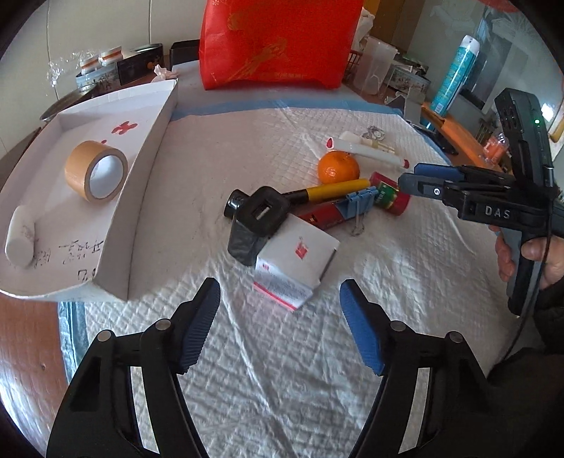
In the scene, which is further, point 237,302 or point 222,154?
point 222,154

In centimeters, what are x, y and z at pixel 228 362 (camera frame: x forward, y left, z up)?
(11.0, 3.1, -7.9)

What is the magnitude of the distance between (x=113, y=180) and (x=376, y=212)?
0.25 metres

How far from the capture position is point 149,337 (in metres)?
0.06

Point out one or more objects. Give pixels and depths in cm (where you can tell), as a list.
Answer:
- red can (391,194): 18.0 cm
- white carton (300,257): 10.8 cm
- yellow-and-black pen (331,190): 16.7 cm
- white cylinder (19,240)
- tan tape roll (96,171)
- black adapter (261,211): 11.4 cm

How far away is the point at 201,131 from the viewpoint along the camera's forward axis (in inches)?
8.89

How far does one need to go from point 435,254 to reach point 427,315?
0.231 ft

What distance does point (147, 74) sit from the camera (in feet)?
1.12

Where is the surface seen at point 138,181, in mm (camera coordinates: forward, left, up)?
(144, 113, 39)

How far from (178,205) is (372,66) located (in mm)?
483

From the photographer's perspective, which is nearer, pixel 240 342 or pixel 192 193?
pixel 240 342

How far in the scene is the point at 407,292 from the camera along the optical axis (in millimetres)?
153

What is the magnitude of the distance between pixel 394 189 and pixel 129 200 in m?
0.22

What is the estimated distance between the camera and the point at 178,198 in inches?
6.65

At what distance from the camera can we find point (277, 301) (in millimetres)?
135

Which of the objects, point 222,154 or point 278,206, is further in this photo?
point 222,154

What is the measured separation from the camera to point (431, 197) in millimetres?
144

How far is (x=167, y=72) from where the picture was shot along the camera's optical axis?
311 millimetres
